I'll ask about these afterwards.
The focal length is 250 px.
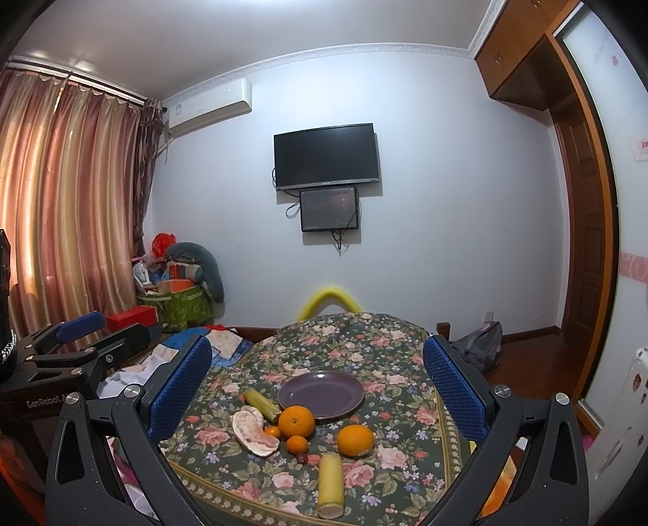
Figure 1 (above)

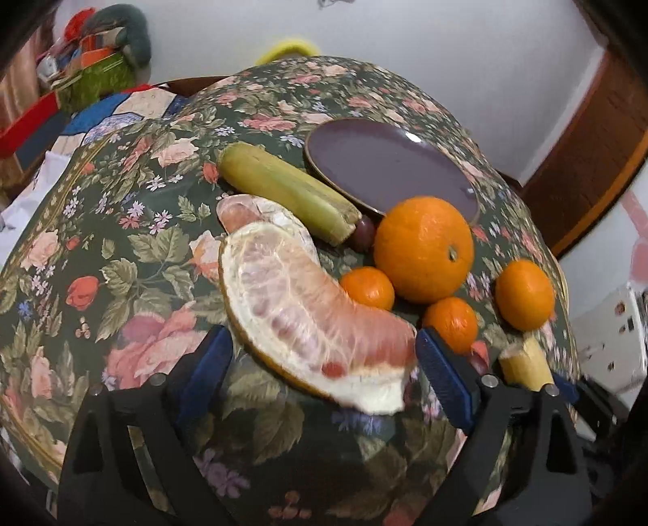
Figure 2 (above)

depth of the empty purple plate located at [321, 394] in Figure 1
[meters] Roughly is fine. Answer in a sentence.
In camera coordinates, the empty purple plate located at [321, 394] in Figure 1 has a depth of 0.5 meters.
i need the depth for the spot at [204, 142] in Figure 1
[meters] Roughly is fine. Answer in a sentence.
The spot at [204, 142] in Figure 1 has a depth from the camera of 1.9 meters.
